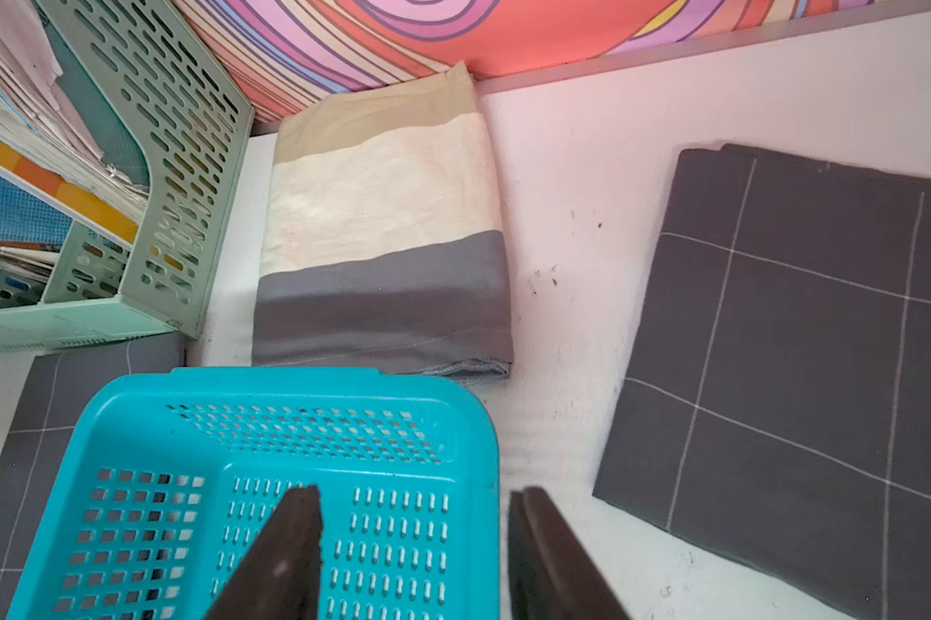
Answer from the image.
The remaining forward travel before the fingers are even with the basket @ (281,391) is 14 cm.
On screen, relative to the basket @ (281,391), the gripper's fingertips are lower.
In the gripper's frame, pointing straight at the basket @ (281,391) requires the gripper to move down.
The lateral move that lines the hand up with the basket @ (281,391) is 8 cm to the left.
